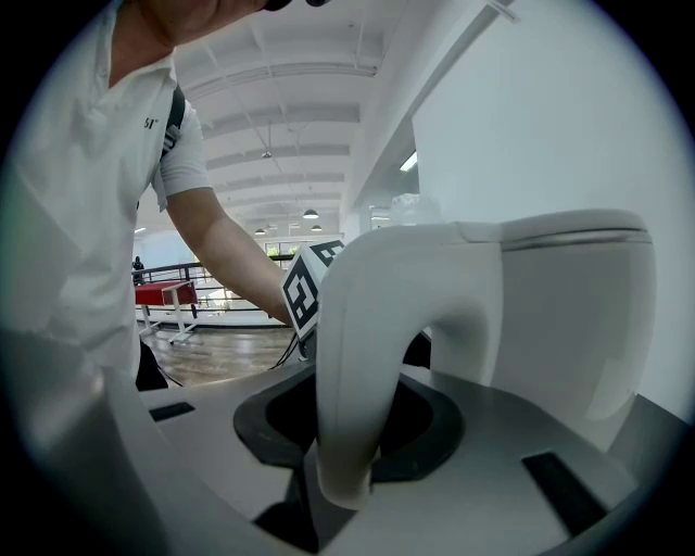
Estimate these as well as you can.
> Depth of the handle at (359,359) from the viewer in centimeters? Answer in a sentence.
The distance between the lens and the handle at (359,359) is 5.5cm.
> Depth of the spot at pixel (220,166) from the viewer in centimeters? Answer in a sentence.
The distance between the lens and the spot at pixel (220,166) is 365.2cm.
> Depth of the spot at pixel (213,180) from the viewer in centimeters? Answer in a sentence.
The distance between the lens and the spot at pixel (213,180) is 412.4cm.
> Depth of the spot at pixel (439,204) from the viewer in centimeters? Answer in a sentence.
The distance between the lens and the spot at pixel (439,204) is 75.1cm.
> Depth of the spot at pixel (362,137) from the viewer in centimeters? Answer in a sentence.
The distance between the lens and the spot at pixel (362,137) is 254.7cm.
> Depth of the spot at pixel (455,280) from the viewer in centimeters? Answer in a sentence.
The distance between the lens and the spot at pixel (455,280) is 5.7cm.
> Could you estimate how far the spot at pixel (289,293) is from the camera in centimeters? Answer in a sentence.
The camera depth at the spot at pixel (289,293) is 16.5cm.
